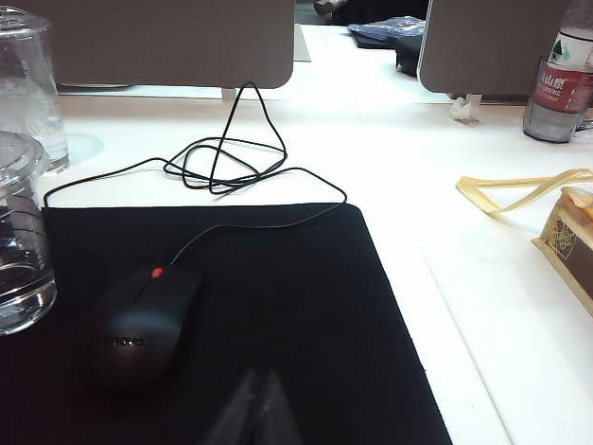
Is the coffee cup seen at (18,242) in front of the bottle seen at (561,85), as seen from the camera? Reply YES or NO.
YES

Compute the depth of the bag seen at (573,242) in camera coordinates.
Approx. 33.1 centimeters

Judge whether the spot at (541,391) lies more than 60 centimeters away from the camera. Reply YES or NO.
NO

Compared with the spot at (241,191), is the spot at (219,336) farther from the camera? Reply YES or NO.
NO

